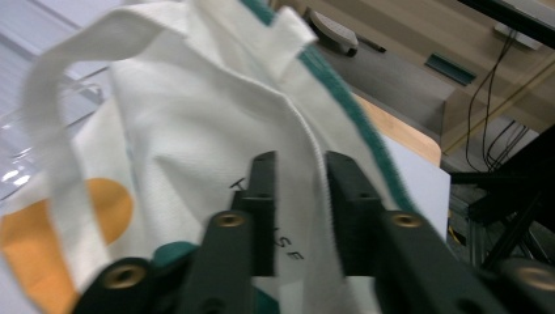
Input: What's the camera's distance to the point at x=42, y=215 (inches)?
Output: 8.1 in
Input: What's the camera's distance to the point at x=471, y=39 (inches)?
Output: 45.0 in
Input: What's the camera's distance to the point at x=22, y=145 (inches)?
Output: 10.2 in
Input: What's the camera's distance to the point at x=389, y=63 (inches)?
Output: 77.1 in
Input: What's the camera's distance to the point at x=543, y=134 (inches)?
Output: 38.8 in
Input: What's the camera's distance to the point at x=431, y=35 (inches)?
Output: 47.7 in
